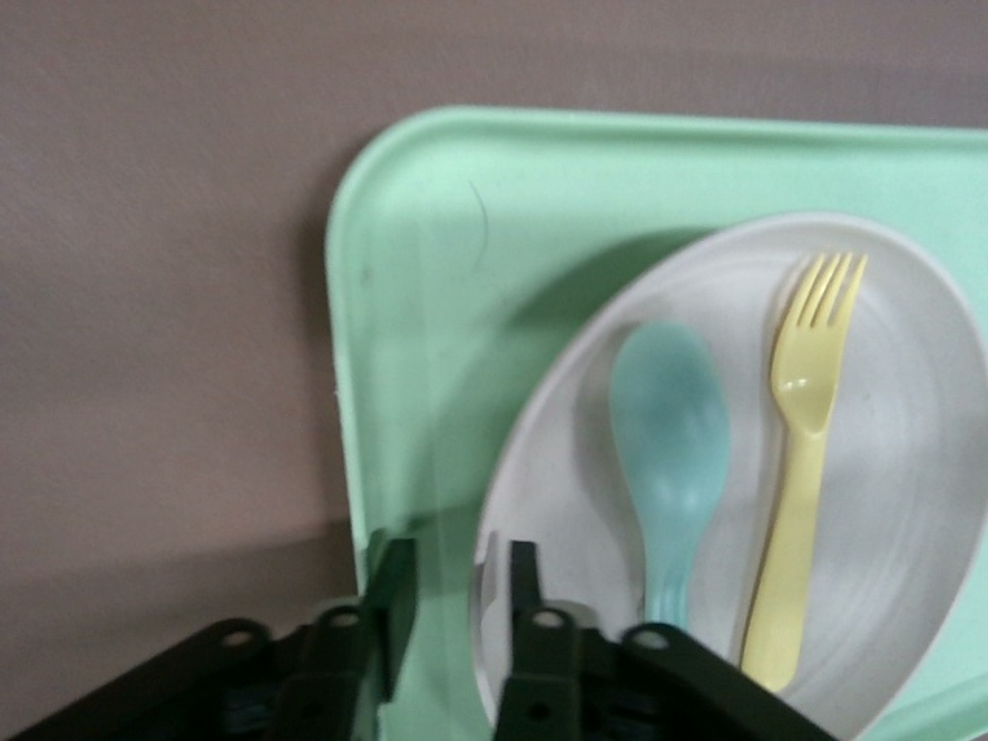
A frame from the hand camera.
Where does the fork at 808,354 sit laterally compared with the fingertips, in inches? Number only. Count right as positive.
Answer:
4.0
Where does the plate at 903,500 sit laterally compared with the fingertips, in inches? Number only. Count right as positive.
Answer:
6.1
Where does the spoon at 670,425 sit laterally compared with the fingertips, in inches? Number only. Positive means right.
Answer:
2.3
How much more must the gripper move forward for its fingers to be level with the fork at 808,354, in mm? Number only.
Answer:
17
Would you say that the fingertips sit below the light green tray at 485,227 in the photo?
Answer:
yes
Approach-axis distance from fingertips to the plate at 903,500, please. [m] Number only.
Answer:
0.047
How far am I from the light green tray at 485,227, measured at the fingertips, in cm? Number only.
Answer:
10.1
